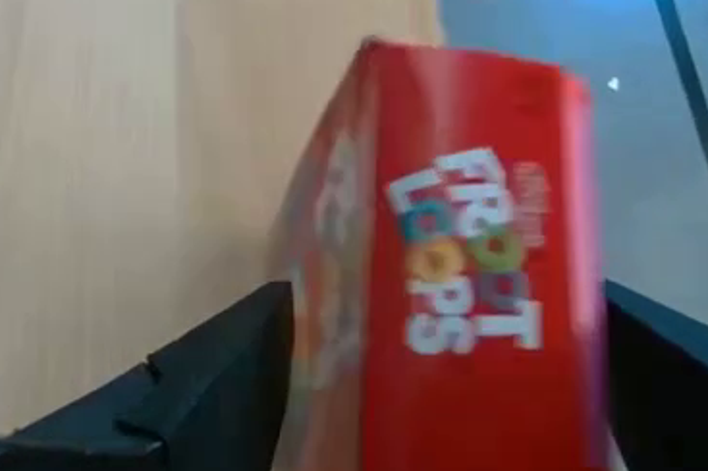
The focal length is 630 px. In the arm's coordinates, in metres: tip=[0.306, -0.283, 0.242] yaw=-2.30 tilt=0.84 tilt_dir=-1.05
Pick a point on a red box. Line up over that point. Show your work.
Red box: at (436, 238)
Going straight down, the gripper lands at: (447, 305)
Offset right in the picture ≈ -0.014 m
Offset up in the picture ≈ 0.001 m
Picture right, in the arm's axes = (cos(yaw), sin(yaw)) = (cos(-2.30), sin(-2.30)) = (-0.666, -0.746)
Picture up, in the arm's axes = (-sin(yaw), cos(yaw)) = (0.746, -0.666)
Move = offset right × picture right + offset up × picture up = -0.014 × (-0.666, -0.746) + 0.001 × (0.746, -0.666) = (0.010, 0.010) m
New position = tip + move = (0.306, -0.283) + (0.010, 0.010) = (0.316, -0.273) m
Length of the move = √(0.010² + 0.010²) = 0.014 m
Lined up to begin with (within 0.02 m)? 0.014 < 0.02, so yes
